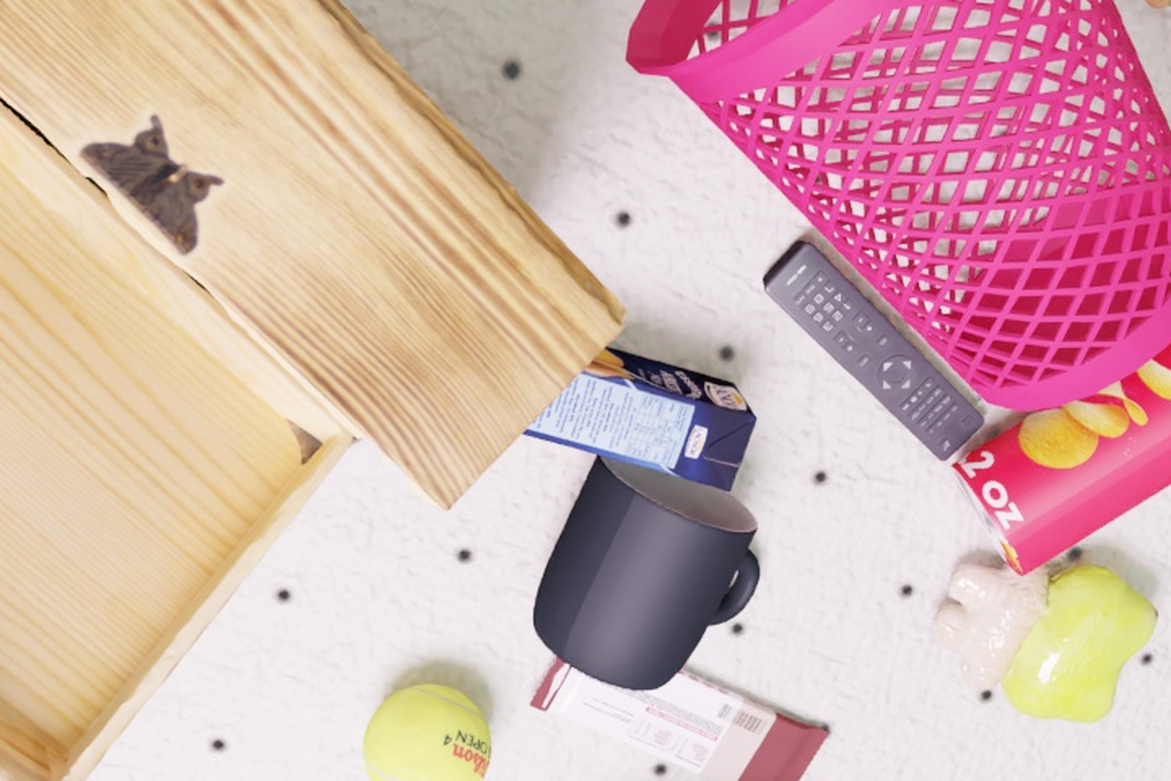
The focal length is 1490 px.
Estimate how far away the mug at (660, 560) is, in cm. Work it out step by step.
Endpoints: (693, 481), (601, 682)
Real size ~ 10.9 cm
Size in the image = sqrt((693 - 601)**2 + (682 - 481)**2) = 221 px
Distance from the camera = focal length * real size / size in the image = 1490 * 10.9 / 221 = 73.5 cm
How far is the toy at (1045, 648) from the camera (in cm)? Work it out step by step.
Endpoints: (935, 624), (1157, 624)
Real size ~ 11.8 cm
Size in the image = 1157 - 935 = 222 px
Distance from the camera = focal length * real size / size in the image = 1490 * 11.8 / 222 = 79.2 cm
